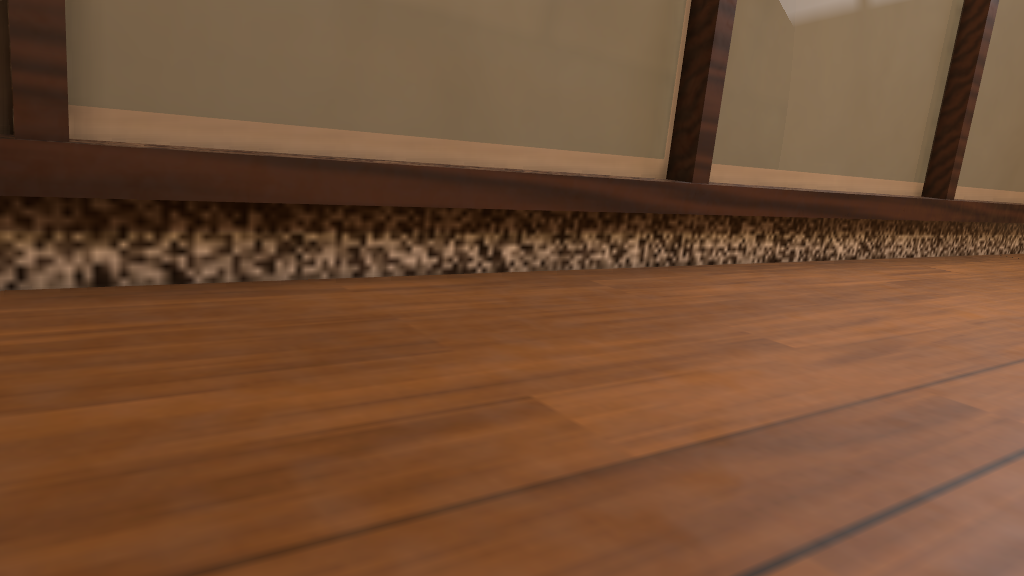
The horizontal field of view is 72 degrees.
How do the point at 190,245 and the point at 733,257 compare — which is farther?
the point at 733,257

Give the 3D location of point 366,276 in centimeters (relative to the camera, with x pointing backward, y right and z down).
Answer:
(-109.8, -22.5, -1.8)

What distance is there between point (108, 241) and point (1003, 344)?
50.14 inches

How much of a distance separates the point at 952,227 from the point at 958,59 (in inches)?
20.42

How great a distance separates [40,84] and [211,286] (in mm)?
303

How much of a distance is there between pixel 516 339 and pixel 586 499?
37.5 centimetres

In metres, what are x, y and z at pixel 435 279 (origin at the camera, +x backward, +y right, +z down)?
(-1.133, -0.122, -0.014)

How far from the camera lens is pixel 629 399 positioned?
2.231 ft

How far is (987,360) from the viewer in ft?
3.181

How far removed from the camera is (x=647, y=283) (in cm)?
128.1

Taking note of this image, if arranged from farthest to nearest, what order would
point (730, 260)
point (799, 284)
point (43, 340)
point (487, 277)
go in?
1. point (730, 260)
2. point (799, 284)
3. point (487, 277)
4. point (43, 340)

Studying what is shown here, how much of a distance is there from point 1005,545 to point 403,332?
0.589 meters

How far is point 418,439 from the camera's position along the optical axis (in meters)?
0.547

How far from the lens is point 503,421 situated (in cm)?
59.8

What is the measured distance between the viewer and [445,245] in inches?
45.96

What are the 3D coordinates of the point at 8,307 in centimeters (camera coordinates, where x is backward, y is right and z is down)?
(-77.1, -54.8, 2.1)

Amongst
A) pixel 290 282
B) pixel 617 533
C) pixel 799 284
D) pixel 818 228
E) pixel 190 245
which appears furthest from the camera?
pixel 818 228

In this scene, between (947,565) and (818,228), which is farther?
(818,228)

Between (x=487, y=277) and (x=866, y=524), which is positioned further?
(x=487, y=277)

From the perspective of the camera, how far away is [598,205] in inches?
49.12

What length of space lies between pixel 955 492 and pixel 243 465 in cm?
53.1

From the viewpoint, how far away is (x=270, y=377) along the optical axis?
25.35 inches

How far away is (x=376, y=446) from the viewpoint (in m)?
0.528
